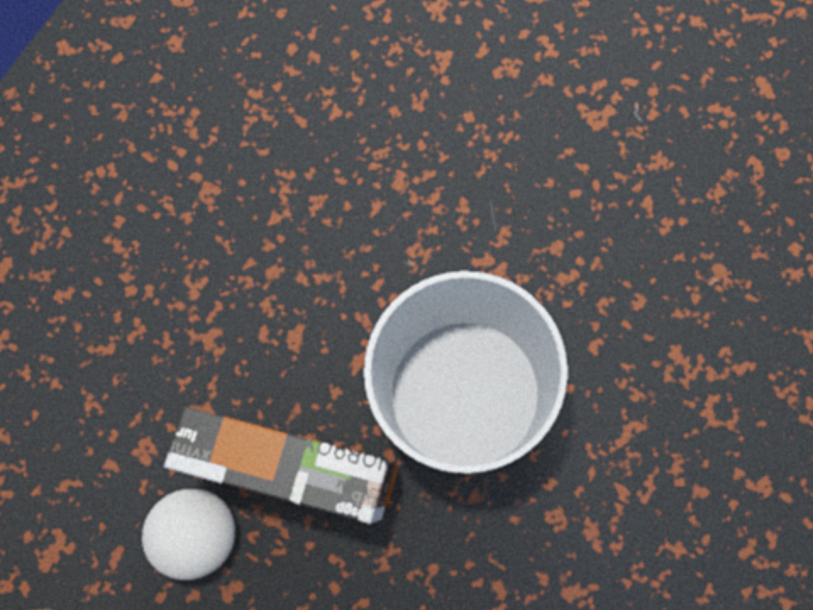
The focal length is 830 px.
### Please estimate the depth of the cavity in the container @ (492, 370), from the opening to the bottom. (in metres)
0.082 m

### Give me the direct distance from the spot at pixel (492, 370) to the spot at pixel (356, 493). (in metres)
0.105 m

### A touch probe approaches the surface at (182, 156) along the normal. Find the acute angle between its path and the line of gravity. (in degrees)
0 deg

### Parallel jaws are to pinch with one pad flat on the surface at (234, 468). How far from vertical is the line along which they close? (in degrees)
0 deg

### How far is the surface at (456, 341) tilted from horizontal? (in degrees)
0 deg

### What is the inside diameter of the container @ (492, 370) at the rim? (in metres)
0.075 m

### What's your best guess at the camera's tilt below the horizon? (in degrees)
77 deg

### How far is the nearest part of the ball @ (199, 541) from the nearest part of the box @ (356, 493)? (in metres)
0.009 m

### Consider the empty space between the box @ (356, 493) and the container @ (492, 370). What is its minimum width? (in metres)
0.008 m

